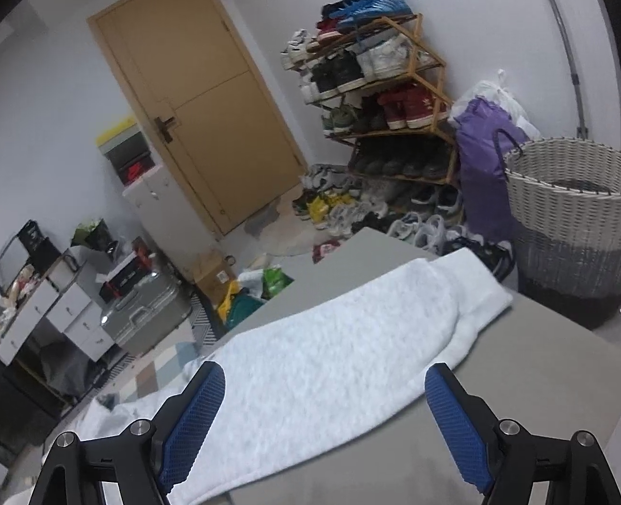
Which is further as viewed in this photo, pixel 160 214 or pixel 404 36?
pixel 160 214

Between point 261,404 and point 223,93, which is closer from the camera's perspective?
point 261,404

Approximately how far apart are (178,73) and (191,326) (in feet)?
5.27

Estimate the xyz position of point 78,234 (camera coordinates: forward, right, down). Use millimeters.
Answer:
(1349, -1373, -152)

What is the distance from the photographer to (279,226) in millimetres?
1778

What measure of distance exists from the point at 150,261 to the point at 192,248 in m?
0.24

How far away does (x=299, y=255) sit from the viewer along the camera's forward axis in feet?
4.63

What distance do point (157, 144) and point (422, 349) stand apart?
1.95 meters

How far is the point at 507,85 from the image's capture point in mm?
646

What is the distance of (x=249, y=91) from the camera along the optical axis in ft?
6.00

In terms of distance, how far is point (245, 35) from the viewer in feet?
5.40

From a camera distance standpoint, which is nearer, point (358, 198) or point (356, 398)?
point (356, 398)

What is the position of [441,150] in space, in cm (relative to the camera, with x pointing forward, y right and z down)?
(99.1, 48.1, -39.5)

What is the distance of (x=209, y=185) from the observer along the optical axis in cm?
190.0

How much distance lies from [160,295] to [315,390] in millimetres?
1271

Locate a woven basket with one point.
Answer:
(586,222)

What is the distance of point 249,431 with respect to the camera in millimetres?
258

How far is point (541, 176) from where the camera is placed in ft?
1.96

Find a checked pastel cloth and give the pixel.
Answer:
[165, 375]
